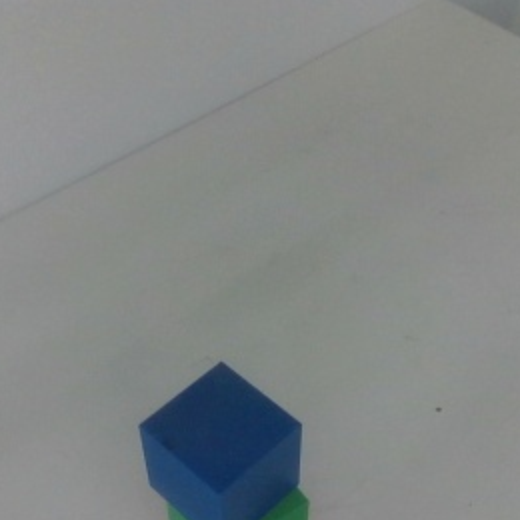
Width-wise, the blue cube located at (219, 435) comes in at 0.07 m.
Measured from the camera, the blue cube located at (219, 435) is 0.38 m away.
